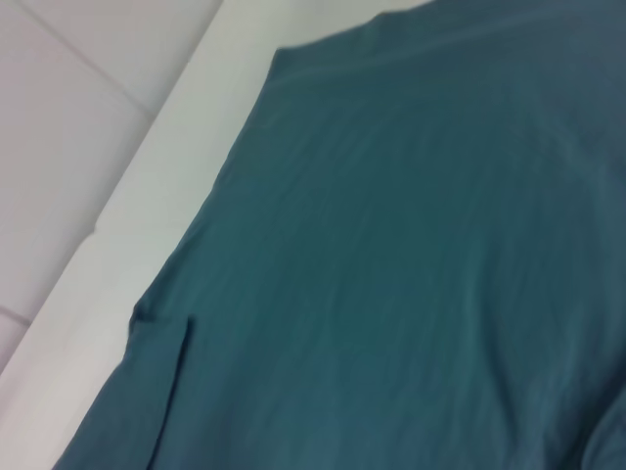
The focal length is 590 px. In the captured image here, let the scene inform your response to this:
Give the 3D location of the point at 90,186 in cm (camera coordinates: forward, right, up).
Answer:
(91.0, -34.8, 7.8)

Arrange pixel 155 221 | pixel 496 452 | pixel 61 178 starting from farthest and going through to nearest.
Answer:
pixel 61 178, pixel 155 221, pixel 496 452

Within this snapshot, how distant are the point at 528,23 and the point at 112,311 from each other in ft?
1.758

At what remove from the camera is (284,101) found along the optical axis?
72.5 cm

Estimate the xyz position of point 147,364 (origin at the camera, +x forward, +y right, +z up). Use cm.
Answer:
(58.2, -16.8, -12.4)

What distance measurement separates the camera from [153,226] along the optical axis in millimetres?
760

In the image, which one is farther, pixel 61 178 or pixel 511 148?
pixel 61 178

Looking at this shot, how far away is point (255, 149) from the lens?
2.302 ft

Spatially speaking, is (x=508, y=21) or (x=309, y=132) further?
(x=309, y=132)

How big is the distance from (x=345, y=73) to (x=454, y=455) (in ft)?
1.488

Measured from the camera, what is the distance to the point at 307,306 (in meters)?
0.492

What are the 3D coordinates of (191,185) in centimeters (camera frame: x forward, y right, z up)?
(75.8, -16.3, 6.6)

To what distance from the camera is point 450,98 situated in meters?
0.530

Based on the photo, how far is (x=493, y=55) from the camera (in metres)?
0.528

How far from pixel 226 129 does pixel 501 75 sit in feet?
1.291

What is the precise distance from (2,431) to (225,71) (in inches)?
22.42

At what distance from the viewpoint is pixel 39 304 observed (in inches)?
33.68

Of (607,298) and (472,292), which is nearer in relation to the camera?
(607,298)

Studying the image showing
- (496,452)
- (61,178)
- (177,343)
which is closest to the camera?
(496,452)

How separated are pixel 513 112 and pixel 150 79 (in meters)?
0.691

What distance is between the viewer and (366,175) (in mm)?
542

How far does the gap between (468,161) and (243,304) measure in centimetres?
23.8

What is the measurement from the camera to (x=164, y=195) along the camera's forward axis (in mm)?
792
